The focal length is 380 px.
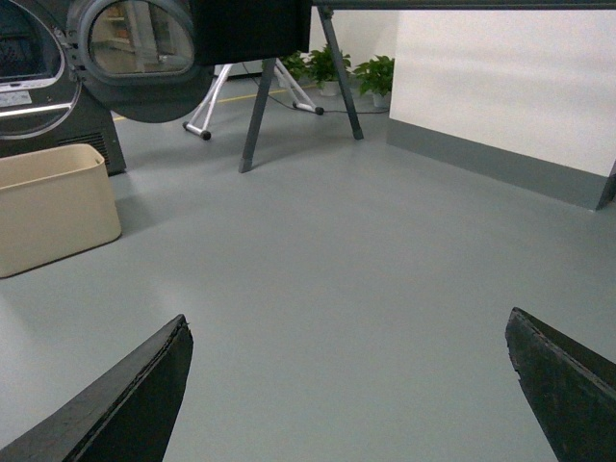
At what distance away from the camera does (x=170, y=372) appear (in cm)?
8.7

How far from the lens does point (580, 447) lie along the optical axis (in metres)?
0.076

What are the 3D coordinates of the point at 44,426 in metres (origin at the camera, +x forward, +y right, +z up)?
(0.064, -0.045, -0.032)

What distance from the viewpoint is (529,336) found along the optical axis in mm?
89

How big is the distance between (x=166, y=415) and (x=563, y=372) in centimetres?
8.6

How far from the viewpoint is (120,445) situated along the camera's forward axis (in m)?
0.070

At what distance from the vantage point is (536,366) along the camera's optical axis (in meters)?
0.087

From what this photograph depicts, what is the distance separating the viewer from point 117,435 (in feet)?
0.224

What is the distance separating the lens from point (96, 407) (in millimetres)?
67

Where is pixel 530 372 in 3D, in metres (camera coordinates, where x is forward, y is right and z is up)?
(0.089, 0.052, -0.032)

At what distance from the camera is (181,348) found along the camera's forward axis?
0.303 ft

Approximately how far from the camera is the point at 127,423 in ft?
0.233

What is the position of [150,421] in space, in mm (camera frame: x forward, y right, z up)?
(79, -33, -39)

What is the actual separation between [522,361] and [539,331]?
0.033 ft
